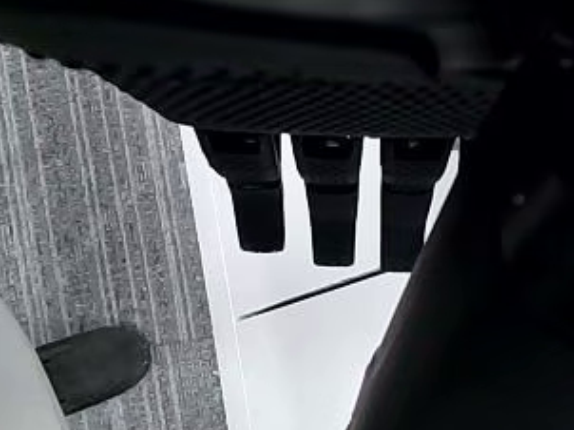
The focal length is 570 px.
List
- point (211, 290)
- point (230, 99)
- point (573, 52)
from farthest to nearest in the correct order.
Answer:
1. point (211, 290)
2. point (230, 99)
3. point (573, 52)

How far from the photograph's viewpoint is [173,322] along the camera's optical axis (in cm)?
59.8

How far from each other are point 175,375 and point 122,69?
55.4 cm

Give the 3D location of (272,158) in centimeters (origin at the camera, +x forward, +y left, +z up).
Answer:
(13.1, 0.2, 1.2)

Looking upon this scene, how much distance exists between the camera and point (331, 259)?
0.169 metres

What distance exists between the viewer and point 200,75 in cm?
6.7

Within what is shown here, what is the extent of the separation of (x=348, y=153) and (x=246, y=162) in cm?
2.3

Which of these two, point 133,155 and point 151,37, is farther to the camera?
point 133,155

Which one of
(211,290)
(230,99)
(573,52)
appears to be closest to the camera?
(573,52)

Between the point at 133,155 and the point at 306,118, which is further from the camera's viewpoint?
the point at 133,155

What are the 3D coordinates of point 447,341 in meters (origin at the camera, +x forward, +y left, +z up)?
(0.049, -0.015, -0.011)

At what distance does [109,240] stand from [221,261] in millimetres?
116

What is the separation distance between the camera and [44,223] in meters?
0.587

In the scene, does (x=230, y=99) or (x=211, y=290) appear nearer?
(x=230, y=99)

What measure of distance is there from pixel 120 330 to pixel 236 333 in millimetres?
125

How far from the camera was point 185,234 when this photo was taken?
62.3 centimetres

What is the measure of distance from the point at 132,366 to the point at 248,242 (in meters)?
0.449

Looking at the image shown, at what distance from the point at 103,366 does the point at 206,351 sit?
99mm

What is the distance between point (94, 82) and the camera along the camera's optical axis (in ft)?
2.081

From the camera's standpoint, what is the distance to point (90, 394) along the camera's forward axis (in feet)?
1.797

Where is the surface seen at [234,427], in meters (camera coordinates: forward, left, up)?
(0.561, 0.053, -0.213)

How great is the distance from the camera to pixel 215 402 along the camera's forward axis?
589 mm

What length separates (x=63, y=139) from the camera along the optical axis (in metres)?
0.612
